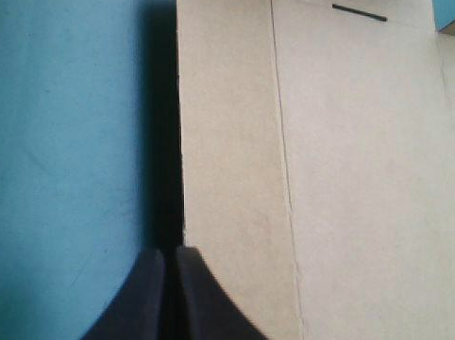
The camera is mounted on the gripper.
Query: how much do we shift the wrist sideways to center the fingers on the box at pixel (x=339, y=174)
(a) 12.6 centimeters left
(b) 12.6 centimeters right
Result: b
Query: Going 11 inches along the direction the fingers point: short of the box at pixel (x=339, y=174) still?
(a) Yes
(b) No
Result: b
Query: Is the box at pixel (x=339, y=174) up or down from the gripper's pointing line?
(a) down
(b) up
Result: a
